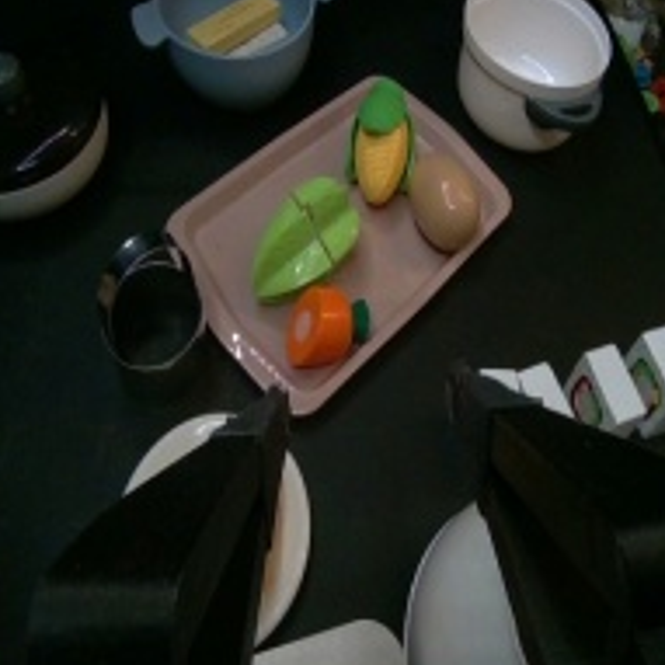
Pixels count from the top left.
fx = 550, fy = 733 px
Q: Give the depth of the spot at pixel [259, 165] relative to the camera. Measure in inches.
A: It's about 17.3 inches away.
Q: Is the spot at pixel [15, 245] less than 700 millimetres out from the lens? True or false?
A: True
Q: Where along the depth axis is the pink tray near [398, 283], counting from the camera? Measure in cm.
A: The pink tray near [398, 283] sits about 40.3 centimetres away.
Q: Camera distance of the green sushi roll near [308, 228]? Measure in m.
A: I'd estimate 0.374 metres.
